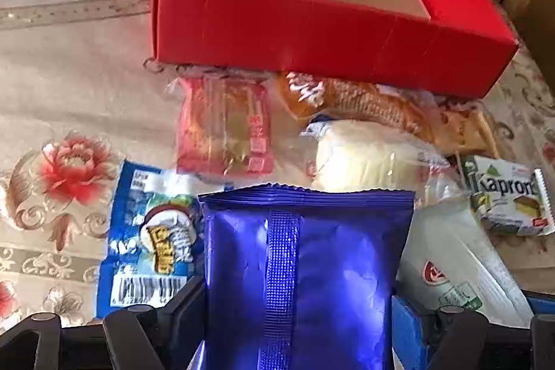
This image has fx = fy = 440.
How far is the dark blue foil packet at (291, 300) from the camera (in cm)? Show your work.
True span ≈ 5.7 cm
Endpoints: (208, 294), (389, 307)
Apparent span = √((389 − 208)² + (307 − 294)²) = 181 px
Distance = focal length × true span / apparent span = 440 × 5.7 / 181 = 13.9 cm
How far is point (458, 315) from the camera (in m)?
0.097
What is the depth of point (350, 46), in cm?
31.3
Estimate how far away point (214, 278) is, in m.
0.140
